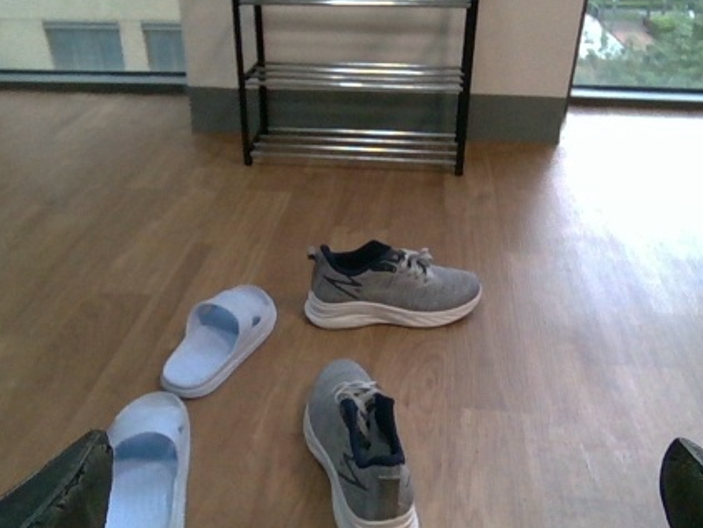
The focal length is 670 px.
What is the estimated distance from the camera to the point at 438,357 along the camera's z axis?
92.9 cm

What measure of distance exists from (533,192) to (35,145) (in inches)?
48.99

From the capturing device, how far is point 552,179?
4.922ft

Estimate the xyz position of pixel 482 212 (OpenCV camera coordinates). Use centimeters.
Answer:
(26.0, -10.2, 134.2)

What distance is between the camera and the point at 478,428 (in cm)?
80.9

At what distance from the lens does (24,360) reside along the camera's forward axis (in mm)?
920

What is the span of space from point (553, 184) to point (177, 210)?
0.809m

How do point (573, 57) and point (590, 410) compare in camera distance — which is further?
point (573, 57)

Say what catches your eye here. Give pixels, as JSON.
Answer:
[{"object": "black-framed shoe rack", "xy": [355, 32]}]

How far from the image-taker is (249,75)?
1603 mm

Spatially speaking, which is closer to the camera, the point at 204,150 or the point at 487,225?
the point at 487,225

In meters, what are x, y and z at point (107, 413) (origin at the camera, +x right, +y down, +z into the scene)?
(-0.311, 0.191, 0.826)

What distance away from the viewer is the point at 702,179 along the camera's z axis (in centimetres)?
150.2

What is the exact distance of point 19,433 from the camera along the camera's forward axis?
0.785 m

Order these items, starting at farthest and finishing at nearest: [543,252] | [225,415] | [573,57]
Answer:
1. [573,57]
2. [543,252]
3. [225,415]

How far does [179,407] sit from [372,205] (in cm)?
71.7

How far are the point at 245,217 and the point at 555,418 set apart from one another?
746mm

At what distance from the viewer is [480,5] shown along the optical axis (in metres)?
1.526
